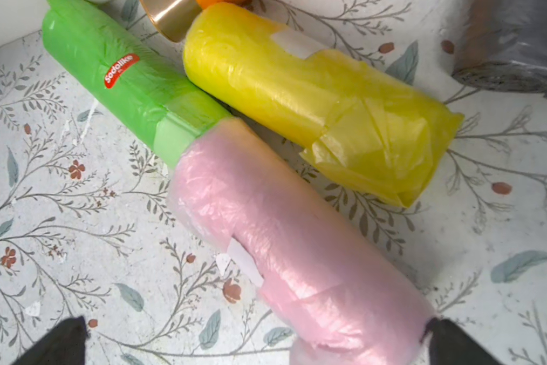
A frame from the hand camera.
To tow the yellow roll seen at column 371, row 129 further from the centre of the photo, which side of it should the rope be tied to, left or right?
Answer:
Right
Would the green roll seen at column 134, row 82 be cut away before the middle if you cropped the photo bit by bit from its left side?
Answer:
Yes
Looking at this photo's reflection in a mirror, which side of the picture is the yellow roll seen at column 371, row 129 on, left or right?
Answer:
Left
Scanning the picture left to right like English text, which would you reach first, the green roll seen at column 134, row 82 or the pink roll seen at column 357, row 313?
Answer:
The green roll
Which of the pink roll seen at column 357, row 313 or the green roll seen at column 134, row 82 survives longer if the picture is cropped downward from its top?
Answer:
The pink roll
